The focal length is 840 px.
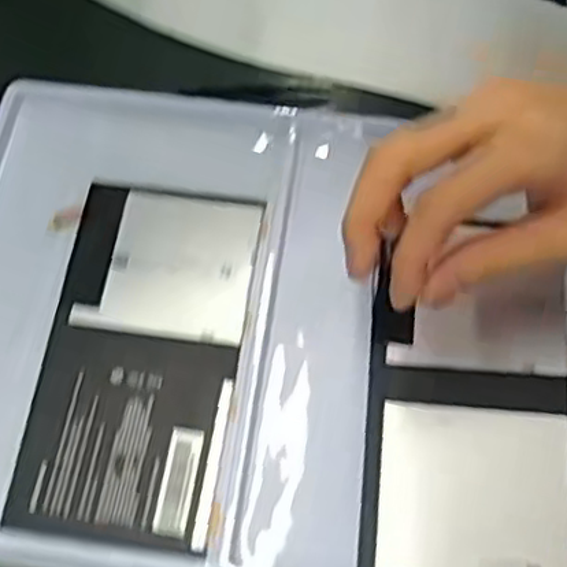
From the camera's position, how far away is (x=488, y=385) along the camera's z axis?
1.273 ft

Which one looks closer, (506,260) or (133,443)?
(506,260)

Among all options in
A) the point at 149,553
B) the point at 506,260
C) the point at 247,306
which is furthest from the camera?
the point at 247,306

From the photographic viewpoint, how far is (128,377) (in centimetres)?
39.4

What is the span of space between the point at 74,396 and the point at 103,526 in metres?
0.06

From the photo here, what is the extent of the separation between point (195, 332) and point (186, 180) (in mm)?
86

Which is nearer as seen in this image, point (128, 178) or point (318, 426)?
point (318, 426)

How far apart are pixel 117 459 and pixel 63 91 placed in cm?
20.3

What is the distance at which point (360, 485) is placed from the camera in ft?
1.22

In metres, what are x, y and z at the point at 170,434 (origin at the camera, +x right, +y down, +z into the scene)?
(-0.051, 0.069, 0.384)

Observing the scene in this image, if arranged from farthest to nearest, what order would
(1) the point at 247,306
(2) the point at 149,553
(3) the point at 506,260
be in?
(1) the point at 247,306 > (2) the point at 149,553 > (3) the point at 506,260

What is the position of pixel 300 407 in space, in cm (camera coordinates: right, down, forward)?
(0.8, 5.7, 38.5)

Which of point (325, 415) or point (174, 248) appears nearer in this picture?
point (325, 415)

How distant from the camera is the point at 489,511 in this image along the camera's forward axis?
448 mm

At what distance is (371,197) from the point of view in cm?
33.1

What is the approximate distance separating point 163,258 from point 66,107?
0.342 feet

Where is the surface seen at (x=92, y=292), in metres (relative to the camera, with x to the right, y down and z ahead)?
(-0.094, 0.004, 0.411)

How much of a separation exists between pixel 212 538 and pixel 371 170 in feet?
0.56

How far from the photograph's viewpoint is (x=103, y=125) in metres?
0.45

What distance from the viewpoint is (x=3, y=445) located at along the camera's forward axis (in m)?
0.38

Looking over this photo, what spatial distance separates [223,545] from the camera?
36.0 centimetres

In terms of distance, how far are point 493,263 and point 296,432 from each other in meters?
0.12

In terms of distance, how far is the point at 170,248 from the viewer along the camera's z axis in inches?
16.65
